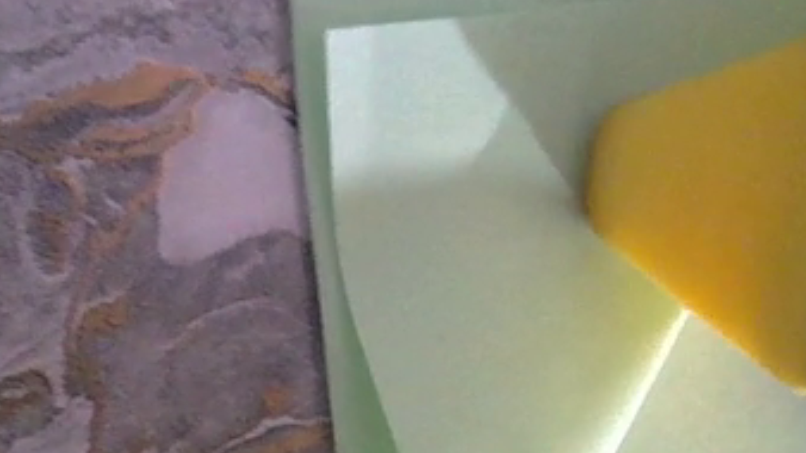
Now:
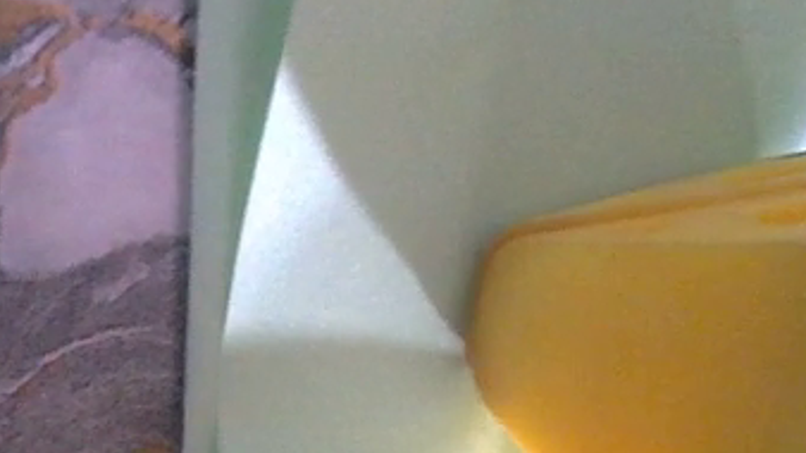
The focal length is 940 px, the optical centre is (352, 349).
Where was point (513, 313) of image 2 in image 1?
moved
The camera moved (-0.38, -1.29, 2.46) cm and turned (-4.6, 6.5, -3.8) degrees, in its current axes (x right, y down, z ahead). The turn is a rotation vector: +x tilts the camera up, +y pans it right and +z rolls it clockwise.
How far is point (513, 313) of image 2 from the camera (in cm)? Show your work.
Same point in image 1: it moved, so can't triangulate
Estimated depth: about 8.4 cm
